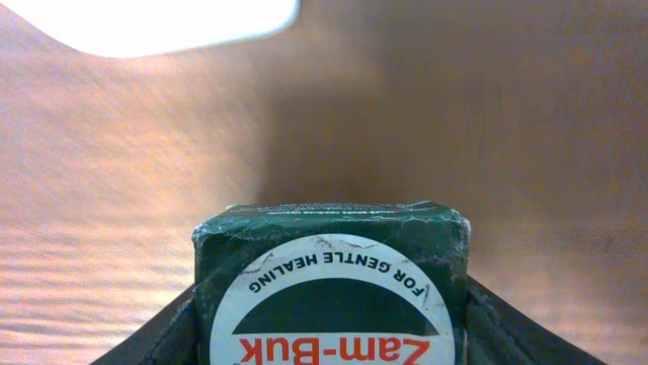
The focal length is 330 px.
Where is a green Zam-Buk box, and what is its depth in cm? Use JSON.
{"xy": [331, 279], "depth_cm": 6.9}
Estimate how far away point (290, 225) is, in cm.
7.0
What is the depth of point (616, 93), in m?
0.117
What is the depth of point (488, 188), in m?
0.119
